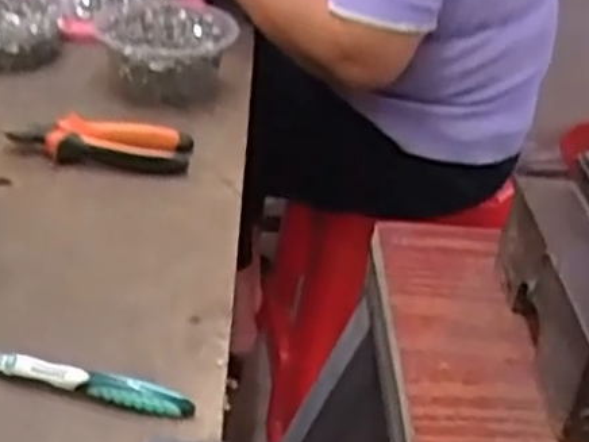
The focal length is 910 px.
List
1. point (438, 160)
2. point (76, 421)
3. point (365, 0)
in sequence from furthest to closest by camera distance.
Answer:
1. point (438, 160)
2. point (365, 0)
3. point (76, 421)

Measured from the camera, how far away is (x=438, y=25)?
42.21 inches

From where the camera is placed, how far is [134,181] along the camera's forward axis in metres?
0.743

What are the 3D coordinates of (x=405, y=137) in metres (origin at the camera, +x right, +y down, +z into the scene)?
(0.142, -0.107, 1.172)

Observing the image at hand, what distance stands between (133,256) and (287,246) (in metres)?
0.901

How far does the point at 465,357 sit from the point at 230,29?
426 millimetres

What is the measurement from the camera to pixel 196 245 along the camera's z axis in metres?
0.683

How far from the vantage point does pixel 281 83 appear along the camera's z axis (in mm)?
1129

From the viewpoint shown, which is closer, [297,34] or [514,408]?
[514,408]

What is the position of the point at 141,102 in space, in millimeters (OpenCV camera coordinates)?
(-147, -114, 875)

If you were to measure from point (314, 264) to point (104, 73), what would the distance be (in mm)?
574

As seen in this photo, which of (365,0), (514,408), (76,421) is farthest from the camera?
(365,0)

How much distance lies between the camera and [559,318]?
1.942 ft

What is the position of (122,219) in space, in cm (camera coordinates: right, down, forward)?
(-13.1, -0.1, 68.9)

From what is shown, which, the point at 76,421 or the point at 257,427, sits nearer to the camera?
the point at 76,421

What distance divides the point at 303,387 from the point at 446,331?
787 millimetres

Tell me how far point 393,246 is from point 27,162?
1.014ft

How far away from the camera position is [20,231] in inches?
25.90

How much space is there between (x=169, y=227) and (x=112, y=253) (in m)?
0.057

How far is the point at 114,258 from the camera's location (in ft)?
2.139

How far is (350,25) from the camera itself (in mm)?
1015

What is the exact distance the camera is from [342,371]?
0.860 meters

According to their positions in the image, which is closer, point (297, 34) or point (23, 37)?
point (23, 37)
